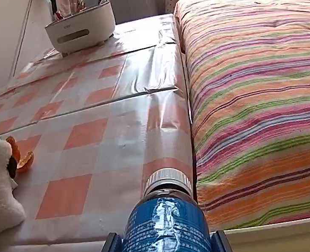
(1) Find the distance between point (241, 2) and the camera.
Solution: 87.0 cm
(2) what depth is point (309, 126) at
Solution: 23.8 cm
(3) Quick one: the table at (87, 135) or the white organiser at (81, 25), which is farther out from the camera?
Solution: the white organiser
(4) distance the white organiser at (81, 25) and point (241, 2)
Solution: 58.1 cm
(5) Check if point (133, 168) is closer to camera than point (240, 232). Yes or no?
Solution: no
